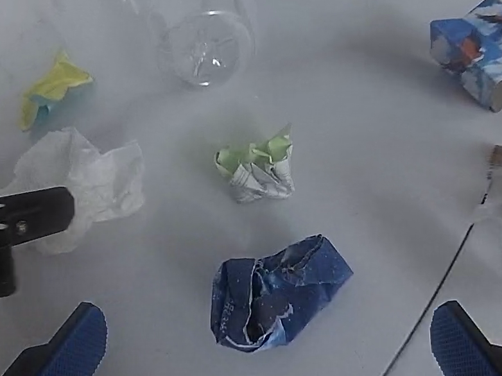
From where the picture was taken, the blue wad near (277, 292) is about 0.133 m away.
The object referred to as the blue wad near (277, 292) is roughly 0.054 m long.
